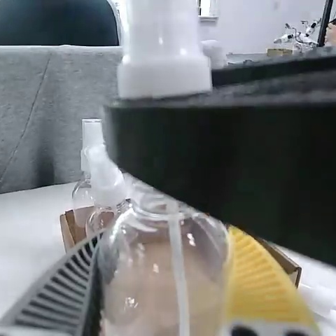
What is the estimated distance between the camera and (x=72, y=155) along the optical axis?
19.60 inches

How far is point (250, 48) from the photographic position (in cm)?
292.0

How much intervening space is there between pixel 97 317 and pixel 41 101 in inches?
16.84

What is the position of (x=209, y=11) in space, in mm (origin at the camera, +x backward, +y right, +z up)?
(-2754, 357, 1347)

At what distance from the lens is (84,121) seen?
0.869 feet

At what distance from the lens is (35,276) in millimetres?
314

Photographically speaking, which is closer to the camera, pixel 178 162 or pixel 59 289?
pixel 178 162

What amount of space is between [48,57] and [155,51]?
416mm

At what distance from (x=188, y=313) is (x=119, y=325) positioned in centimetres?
2.1

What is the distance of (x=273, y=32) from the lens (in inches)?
115.25

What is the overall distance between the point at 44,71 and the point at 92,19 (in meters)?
0.423

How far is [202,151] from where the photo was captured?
0.058 metres

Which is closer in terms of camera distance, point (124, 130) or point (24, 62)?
point (124, 130)

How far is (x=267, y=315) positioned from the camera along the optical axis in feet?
0.251

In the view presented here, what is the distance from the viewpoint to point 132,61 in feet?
0.248

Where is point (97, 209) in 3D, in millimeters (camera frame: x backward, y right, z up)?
(-233, -53, -31)

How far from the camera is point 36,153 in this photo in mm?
491

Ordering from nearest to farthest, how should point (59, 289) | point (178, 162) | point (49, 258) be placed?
point (178, 162) → point (59, 289) → point (49, 258)

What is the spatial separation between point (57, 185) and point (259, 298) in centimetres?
46.3

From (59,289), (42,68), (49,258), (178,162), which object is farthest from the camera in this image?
(42,68)

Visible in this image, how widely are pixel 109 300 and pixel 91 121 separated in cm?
19.3

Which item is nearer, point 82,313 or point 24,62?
point 82,313

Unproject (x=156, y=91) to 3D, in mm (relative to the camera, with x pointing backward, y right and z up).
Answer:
(-74, -3, 18)
